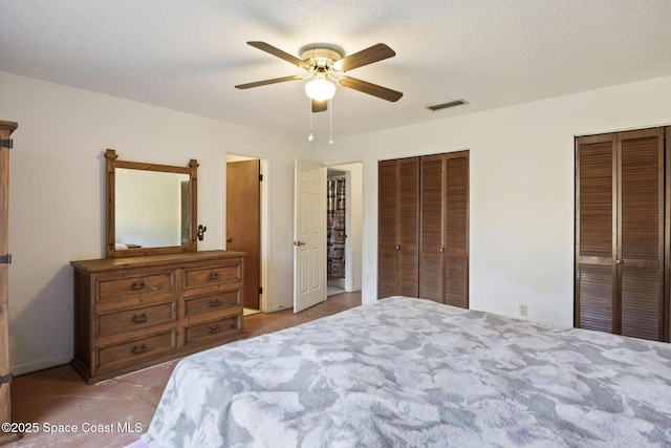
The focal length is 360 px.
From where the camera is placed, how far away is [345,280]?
19.9ft

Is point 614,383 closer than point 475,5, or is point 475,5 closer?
point 614,383

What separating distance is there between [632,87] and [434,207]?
76.7 inches

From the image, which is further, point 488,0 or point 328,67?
point 328,67

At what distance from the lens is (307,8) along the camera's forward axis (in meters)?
1.85

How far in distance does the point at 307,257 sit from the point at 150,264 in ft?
7.25

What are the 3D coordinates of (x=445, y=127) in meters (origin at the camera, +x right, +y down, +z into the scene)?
(1.21, -1.06, 3.94)

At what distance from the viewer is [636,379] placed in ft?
4.18

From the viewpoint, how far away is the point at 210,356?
4.87ft

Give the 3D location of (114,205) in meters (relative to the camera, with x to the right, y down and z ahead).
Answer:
(-1.97, -0.17, 3.19)

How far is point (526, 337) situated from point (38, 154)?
11.8 feet

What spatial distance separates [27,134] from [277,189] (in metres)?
2.48

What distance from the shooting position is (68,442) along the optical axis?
1958 millimetres

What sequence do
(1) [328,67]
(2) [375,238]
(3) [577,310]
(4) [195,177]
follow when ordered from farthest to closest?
(2) [375,238], (4) [195,177], (3) [577,310], (1) [328,67]

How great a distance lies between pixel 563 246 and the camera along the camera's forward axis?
3.21m

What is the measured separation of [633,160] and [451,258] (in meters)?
1.78

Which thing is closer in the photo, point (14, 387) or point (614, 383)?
point (614, 383)

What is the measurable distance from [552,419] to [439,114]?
3295 millimetres

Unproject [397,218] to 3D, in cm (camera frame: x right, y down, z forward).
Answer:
(76, -6, 435)

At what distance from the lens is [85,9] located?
1.85 metres

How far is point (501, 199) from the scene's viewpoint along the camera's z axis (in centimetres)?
357

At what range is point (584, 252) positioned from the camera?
3119 millimetres

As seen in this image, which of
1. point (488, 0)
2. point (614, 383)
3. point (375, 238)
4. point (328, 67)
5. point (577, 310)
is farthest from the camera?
point (375, 238)
